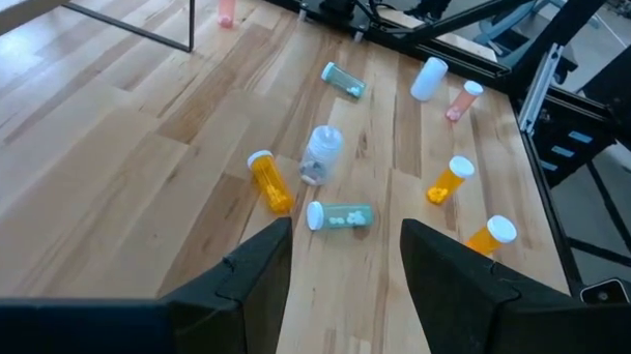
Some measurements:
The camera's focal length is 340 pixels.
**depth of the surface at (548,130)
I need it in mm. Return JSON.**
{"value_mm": 665}

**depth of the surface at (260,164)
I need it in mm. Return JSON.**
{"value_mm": 341}

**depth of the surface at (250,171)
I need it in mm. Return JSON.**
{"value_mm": 360}

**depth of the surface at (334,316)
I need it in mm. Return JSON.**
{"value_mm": 289}

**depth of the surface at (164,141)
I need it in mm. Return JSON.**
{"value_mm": 354}

